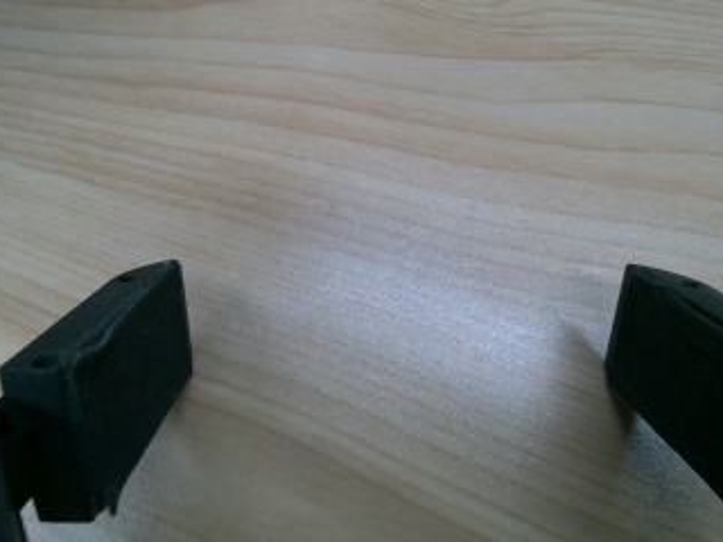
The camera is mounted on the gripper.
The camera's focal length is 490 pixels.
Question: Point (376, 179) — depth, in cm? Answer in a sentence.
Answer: The distance from the camera to point (376, 179) is 12.0 centimeters.

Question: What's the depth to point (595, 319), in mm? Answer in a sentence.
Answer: The distance between the lens and point (595, 319) is 105 millimeters.

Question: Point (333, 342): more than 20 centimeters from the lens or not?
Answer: no

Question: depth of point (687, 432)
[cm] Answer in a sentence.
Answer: From where the picture was taken, point (687, 432) is about 7.3 centimeters away.

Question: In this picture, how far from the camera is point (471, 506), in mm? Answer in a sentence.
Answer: Along the camera's viewing axis, point (471, 506) is 89 millimeters out.

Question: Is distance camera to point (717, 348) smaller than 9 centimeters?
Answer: yes

